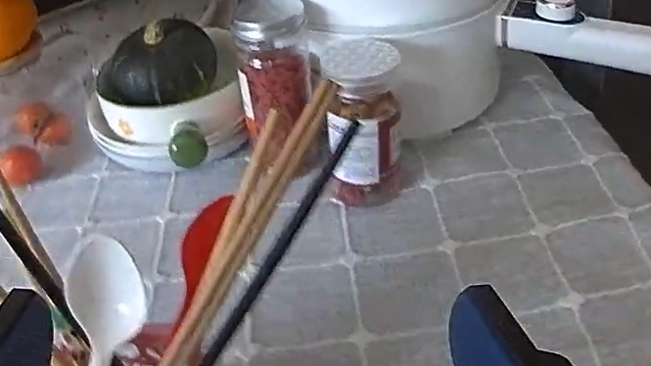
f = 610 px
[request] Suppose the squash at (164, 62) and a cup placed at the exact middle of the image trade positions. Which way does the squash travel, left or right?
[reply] right
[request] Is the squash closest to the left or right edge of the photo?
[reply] left
